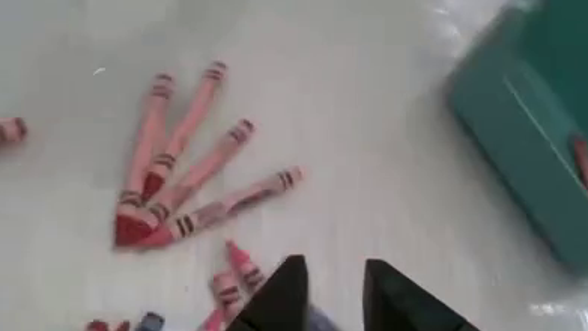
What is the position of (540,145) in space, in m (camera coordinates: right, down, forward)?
(0.152, -0.012, 0.304)

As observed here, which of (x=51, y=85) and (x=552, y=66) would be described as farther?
(x=552, y=66)

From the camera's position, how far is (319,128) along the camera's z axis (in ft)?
0.990

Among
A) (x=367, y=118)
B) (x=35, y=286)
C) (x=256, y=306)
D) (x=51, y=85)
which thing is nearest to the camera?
(x=256, y=306)

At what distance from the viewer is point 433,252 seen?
29.7 cm

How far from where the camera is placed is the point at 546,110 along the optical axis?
0.401 m

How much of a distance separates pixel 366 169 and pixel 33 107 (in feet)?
0.609

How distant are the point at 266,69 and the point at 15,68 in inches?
5.34

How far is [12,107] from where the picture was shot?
0.753 feet

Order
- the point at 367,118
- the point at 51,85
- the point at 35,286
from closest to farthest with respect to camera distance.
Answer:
the point at 35,286, the point at 51,85, the point at 367,118

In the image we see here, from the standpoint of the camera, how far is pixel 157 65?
0.273 m

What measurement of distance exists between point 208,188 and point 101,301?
7.6 cm

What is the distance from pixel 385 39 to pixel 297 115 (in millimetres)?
114

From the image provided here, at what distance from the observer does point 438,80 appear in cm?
37.5

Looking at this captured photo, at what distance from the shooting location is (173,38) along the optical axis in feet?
0.927

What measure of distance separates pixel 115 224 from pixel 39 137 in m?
0.056

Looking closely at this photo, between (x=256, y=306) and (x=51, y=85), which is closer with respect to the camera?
(x=256, y=306)

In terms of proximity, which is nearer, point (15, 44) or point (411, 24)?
point (15, 44)

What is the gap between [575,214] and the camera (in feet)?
0.987

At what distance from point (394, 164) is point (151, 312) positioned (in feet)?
0.585

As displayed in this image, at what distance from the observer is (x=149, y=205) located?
0.228 meters

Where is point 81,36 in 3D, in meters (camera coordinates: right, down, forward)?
(-0.114, -0.069, 0.265)

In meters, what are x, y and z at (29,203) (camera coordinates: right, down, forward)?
(-0.117, 0.017, 0.212)
